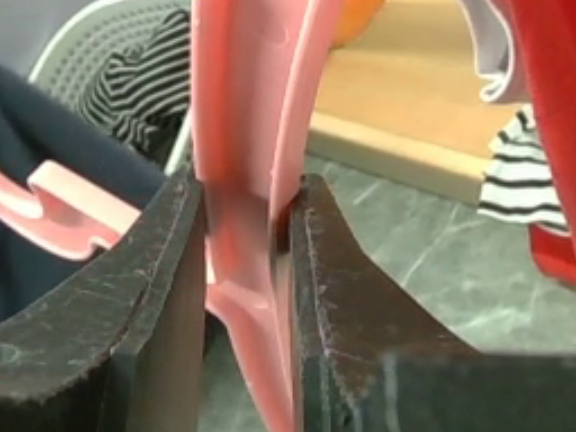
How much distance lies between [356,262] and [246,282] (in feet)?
0.180

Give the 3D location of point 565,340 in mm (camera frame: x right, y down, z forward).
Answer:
(165, 72, 539)

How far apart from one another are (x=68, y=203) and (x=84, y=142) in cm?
35.3

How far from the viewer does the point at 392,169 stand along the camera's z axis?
64.2cm

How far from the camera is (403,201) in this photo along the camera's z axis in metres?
0.650

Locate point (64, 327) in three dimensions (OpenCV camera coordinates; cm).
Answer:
(-2.1, 1.0, 8.4)

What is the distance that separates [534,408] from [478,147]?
60.9cm

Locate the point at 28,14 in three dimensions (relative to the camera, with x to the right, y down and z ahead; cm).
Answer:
(-25.6, -19.8, 84.8)

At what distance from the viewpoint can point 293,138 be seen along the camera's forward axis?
0.125 metres

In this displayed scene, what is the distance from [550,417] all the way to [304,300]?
62mm

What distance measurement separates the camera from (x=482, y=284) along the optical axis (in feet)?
1.922

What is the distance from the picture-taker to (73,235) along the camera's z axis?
218mm

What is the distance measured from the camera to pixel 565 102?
0.259 meters

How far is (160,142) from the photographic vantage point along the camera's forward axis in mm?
691

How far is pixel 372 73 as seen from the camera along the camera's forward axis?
2.362ft

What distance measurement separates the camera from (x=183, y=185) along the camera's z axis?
13.5 cm

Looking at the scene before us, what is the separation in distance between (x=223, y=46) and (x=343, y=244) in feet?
0.111
